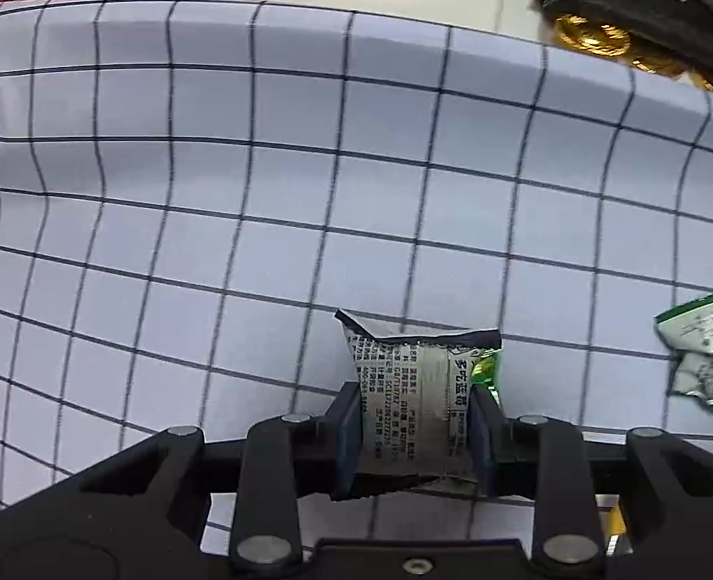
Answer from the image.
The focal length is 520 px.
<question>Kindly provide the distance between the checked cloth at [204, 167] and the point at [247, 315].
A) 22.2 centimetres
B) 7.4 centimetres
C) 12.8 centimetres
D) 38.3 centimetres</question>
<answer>B) 7.4 centimetres</answer>
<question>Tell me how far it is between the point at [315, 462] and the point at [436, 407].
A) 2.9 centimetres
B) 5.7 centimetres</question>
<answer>B) 5.7 centimetres</answer>
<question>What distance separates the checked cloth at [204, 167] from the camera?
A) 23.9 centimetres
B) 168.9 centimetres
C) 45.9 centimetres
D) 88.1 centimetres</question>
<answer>A) 23.9 centimetres</answer>
